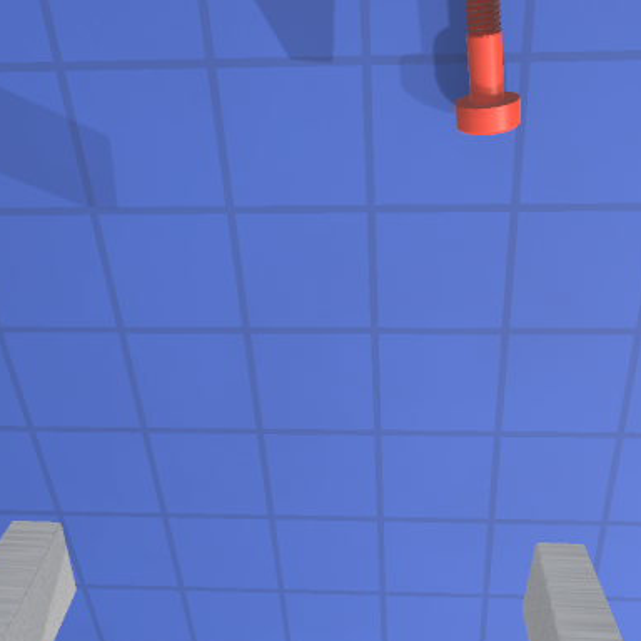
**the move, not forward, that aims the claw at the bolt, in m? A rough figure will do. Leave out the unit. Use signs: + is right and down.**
[0.04, -0.08]

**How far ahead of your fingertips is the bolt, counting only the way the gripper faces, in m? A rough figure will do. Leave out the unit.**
0.08

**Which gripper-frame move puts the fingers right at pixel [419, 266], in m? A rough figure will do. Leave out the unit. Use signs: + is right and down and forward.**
[0.03, -0.02, 0.09]

